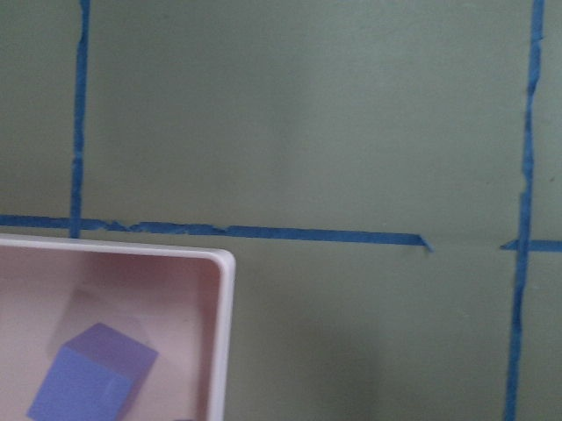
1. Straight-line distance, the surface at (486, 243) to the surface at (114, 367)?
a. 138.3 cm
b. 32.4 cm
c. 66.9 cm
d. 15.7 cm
b.
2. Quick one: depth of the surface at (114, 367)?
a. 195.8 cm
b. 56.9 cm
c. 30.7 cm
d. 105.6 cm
c.
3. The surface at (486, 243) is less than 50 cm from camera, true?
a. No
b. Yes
b.
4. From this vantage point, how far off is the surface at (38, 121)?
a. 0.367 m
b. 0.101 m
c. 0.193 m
a.
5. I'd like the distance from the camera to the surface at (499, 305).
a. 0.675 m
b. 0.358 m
b.
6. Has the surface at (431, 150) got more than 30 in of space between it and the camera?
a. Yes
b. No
b.
